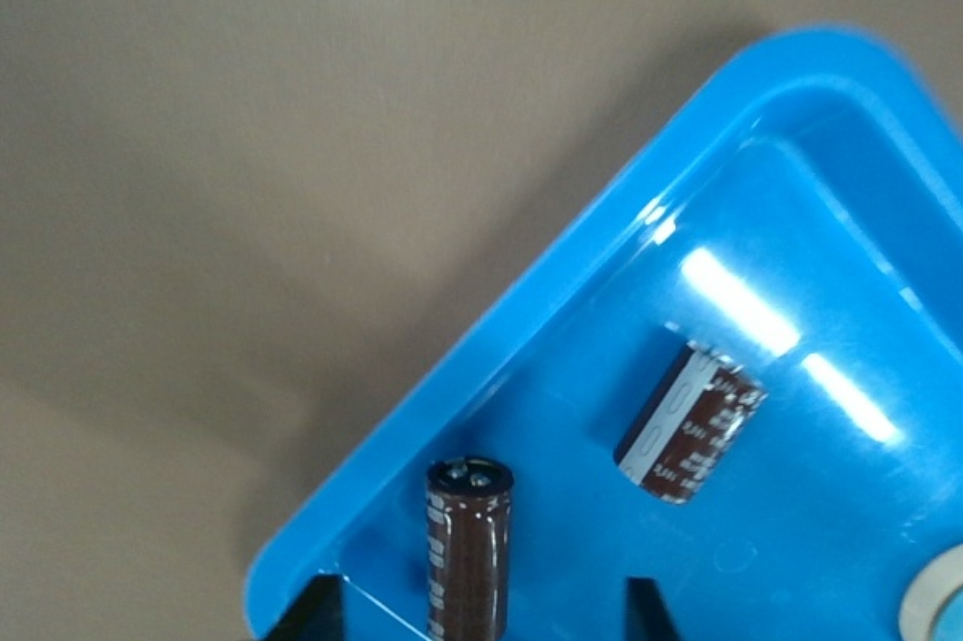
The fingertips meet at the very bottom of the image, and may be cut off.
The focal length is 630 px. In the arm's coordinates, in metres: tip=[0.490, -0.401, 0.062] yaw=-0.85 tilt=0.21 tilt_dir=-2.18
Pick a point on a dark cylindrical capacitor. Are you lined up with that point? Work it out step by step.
Dark cylindrical capacitor: at (469, 488)
Where the gripper would land: (483, 541)
Offset right in the image ≈ -0.005 m
Offset up in the image ≈ 0.017 m
Image right, in the arm's axes = (cos(yaw), sin(yaw)) = (cos(-0.85), sin(-0.85)) = (0.660, -0.751)
Image up, in the arm's axes = (-sin(yaw), cos(yaw)) = (0.751, 0.660)
Move = offset right × image right + offset up × image up = -0.005 × (0.660, -0.751) + 0.017 × (0.751, 0.660) = (0.009, 0.015) m
New position = tip + move = (0.490, -0.401) + (0.009, 0.015) = (0.499, -0.386) m
Length of the move = √(0.009² + 0.015²) = 0.017 m
Lined up (within 0.02 m)? 0.017 < 0.02, so yes
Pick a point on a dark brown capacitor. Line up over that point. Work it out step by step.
Dark brown capacitor: at (702, 404)
Where the gripper would land: (483, 541)
Offset right in the image ≈ 0.068 m
Offset up in the image ≈ 0.047 m
Image right, in the arm's axes = (cos(yaw), sin(yaw)) = (cos(-0.85), sin(-0.85)) = (0.660, -0.751)
Image up, in the arm's axes = (-sin(yaw), cos(yaw)) = (0.751, 0.660)
Move = offset right × image right + offset up × image up = 0.068 × (0.660, -0.751) + 0.047 × (0.751, 0.660) = (0.080, -0.020) m
New position = tip + move = (0.490, -0.401) + (0.080, -0.020) = (0.570, -0.421) m
Length of the move = √(0.080² + (-0.020)²) = 0.082 m
Lined up before the move (within 0.02 m)? 0.082 ≥ 0.02, so no
